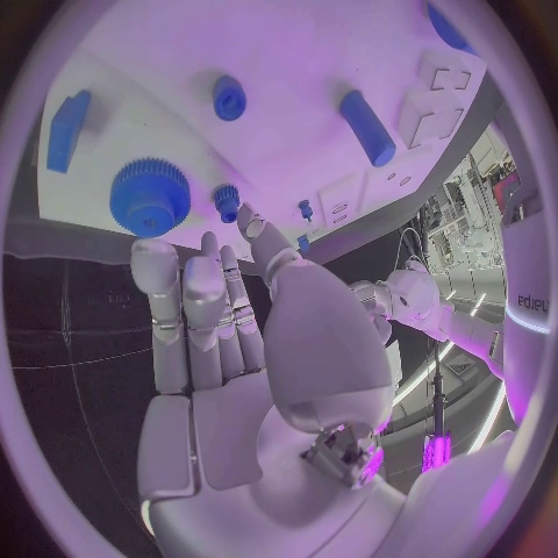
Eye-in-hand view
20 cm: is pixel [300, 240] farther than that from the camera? yes
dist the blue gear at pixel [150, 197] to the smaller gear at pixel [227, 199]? 6.0 cm
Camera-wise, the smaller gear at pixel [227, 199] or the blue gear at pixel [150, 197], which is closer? the blue gear
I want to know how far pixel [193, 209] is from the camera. 13.1 cm
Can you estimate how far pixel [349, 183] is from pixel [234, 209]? 14.6 cm
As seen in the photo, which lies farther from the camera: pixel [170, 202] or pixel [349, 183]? pixel [349, 183]
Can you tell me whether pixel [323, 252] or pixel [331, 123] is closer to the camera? pixel [331, 123]
